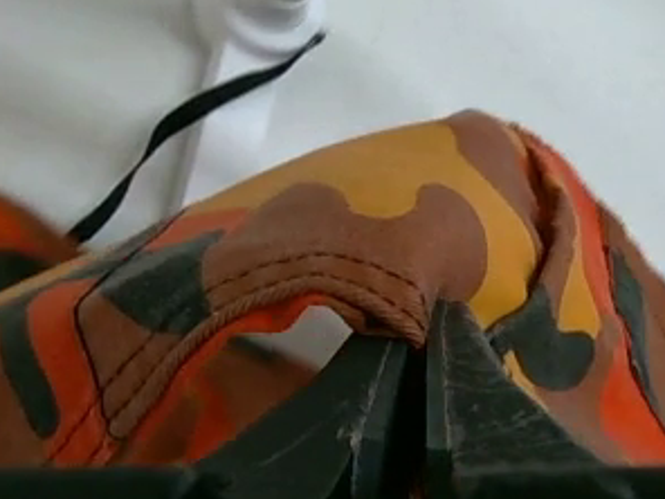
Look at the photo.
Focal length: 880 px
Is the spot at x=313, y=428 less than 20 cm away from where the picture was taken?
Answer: Yes.
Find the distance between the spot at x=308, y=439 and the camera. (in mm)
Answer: 87 mm.
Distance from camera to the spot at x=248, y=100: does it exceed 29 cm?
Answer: Yes.
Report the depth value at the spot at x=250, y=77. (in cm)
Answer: 40.8 cm.
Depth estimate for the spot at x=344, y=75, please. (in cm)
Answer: 45.0 cm.
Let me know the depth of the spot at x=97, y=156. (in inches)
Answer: 15.7 in.
